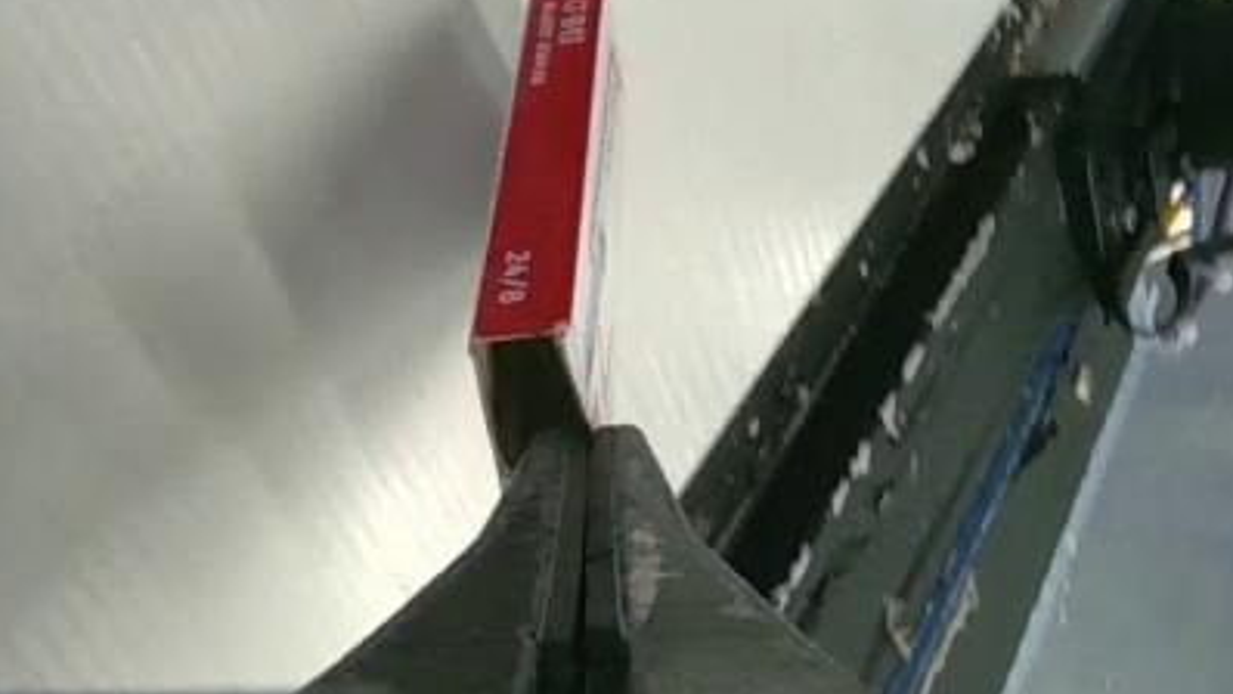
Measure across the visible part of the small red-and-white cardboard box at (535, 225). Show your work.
Physical size ≈ 1.2 cm
Edges: (491, 224), (603, 227)
Size in the image = √((603 - 491)² + (227 - 224)²) = 112 px
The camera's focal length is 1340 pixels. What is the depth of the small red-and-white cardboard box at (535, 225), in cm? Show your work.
Depth = focal length · physical size / size in the image = 1340 · 1.2 / 112 = 14.4 cm
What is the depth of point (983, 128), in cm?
36.4
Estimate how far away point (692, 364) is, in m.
0.242
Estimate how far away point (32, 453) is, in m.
0.138
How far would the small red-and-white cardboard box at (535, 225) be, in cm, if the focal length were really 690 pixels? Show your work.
Depth = focal length · physical size / size in the image = 690 · 1.2 / 112 = 7.4 cm
